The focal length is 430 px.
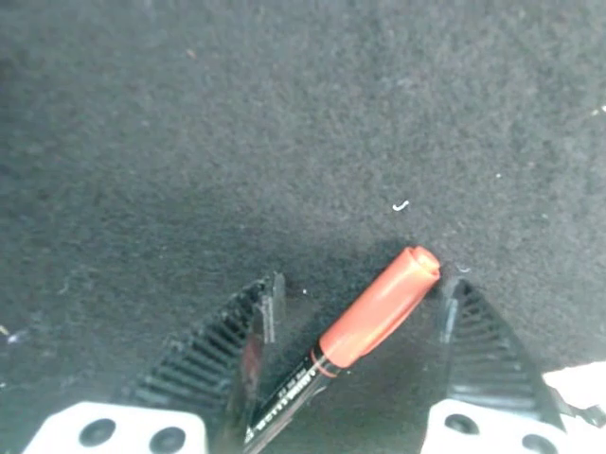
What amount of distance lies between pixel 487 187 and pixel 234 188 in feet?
0.22

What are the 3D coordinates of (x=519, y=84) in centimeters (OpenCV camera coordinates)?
(4.9, -3.4, 10.1)

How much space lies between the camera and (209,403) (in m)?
0.09

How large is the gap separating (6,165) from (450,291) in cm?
12.0

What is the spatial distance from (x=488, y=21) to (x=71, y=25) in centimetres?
9.0

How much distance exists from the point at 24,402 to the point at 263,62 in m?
0.13

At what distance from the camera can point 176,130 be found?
0.10 meters

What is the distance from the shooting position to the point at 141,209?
0.11 m

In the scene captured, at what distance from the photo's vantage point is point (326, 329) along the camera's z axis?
0.13 meters

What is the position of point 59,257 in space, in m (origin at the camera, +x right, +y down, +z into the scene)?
(-0.069, 0.008, 0.116)

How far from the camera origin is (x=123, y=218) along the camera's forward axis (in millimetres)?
112

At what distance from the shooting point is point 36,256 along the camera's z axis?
115 mm

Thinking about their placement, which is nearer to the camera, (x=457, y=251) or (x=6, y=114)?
(x=6, y=114)

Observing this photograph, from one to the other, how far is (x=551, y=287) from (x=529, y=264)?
0.040ft

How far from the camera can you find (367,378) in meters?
0.14

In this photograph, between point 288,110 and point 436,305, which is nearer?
point 288,110

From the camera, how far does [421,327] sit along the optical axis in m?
0.14

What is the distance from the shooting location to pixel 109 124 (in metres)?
0.10

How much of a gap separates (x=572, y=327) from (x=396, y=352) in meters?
0.06

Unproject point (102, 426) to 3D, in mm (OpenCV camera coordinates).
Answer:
(-37, 35, 76)

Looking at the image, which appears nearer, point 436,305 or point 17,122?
point 17,122
